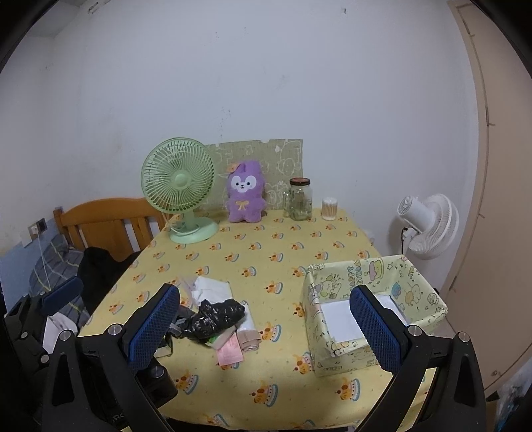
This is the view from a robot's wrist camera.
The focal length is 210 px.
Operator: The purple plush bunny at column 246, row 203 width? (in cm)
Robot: 12.4
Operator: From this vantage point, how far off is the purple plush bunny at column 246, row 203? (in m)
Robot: 0.699
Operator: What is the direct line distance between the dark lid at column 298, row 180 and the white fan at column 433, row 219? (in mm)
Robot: 570
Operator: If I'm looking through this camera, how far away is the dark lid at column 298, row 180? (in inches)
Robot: 26.8
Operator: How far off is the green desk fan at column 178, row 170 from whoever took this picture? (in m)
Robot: 0.488
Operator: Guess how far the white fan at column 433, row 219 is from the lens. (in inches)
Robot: 23.9
